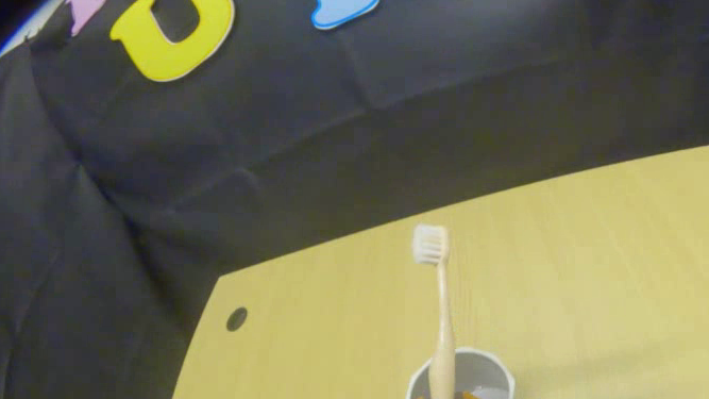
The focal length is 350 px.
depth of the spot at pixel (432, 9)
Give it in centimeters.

around 40.0 centimeters

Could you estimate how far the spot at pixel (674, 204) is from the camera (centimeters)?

around 29.7 centimeters

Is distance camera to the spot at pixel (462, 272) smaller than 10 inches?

nope

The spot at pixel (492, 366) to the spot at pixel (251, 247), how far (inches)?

around 25.5 inches

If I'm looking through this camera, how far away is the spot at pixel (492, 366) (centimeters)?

around 19.7 centimeters

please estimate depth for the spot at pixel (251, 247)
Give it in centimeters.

around 75.4 centimeters

